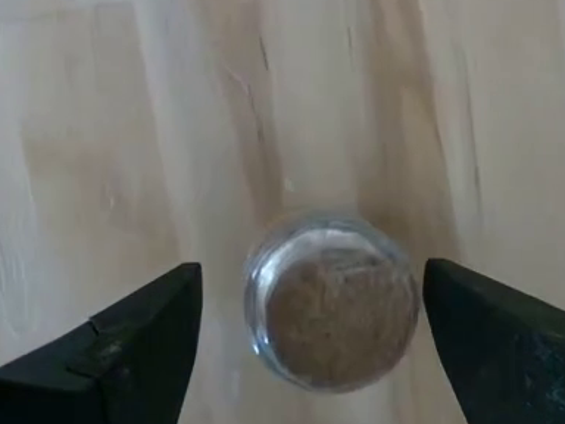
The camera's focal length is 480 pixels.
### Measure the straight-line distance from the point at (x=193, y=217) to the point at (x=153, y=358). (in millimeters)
82

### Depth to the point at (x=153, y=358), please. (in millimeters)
76

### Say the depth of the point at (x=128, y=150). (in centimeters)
15.2

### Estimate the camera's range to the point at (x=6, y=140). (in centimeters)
15.0

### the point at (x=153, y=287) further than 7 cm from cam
yes

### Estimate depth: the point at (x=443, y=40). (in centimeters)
15.2

